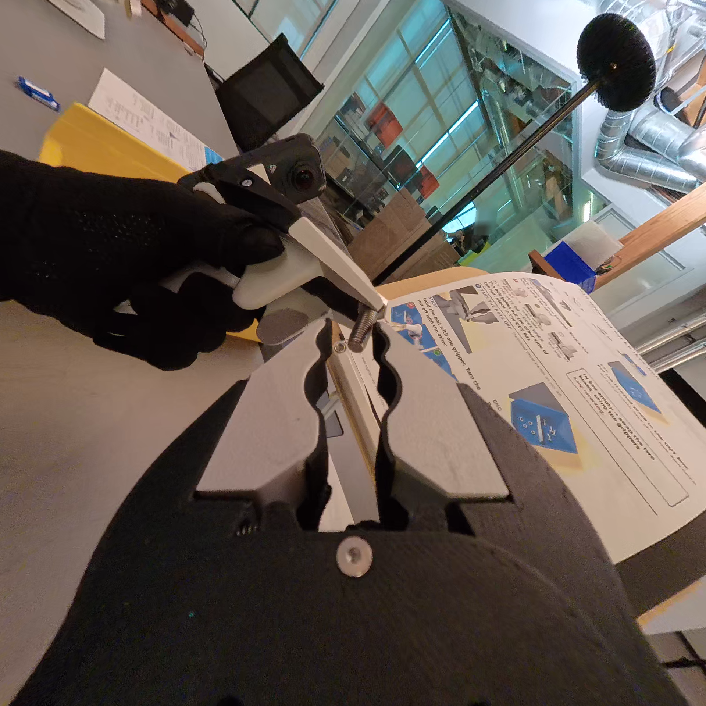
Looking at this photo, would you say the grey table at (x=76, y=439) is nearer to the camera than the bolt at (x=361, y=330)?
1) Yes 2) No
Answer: 2) No
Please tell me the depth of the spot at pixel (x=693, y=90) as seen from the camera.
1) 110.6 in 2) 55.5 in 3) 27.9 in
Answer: 1) 110.6 in
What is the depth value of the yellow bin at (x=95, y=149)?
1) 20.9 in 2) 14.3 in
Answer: 2) 14.3 in
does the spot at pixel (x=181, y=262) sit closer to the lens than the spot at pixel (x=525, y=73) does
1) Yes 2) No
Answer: 1) Yes
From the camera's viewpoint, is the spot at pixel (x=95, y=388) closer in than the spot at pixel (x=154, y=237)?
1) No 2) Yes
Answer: 1) No
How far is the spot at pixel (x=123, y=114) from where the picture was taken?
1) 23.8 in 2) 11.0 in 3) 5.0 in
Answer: 1) 23.8 in
